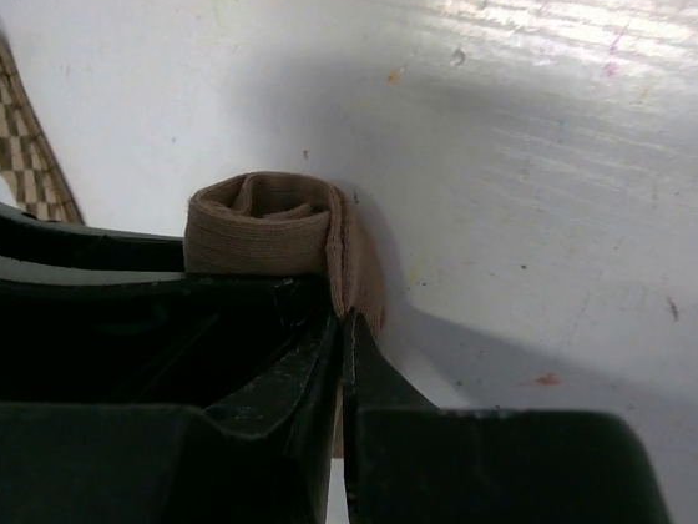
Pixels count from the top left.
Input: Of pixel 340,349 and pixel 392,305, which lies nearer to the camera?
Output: pixel 340,349
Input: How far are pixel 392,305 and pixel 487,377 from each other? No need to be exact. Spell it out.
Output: four centimetres
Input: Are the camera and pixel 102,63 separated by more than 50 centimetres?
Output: nope
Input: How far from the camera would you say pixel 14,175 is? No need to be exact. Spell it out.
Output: thirty-eight centimetres
